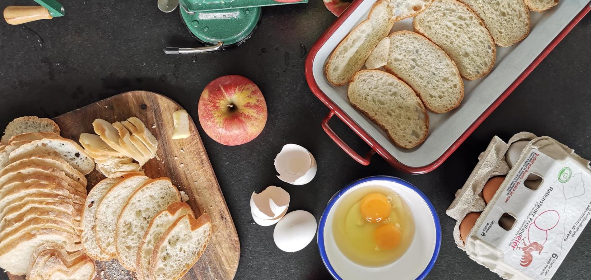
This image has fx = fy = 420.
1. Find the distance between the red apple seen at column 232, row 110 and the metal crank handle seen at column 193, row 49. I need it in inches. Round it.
My estimate is 3 in.
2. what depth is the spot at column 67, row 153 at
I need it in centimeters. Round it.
The camera is 49 cm from the spot at column 67, row 153.
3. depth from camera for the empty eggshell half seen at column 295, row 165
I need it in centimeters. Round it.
Estimated at 49 cm.
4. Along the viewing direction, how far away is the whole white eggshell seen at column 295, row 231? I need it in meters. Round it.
It's 0.47 m away.
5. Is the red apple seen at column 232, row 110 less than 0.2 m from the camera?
no
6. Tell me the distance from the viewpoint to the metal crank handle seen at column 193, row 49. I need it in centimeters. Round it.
The camera is 49 cm from the metal crank handle seen at column 193, row 49.
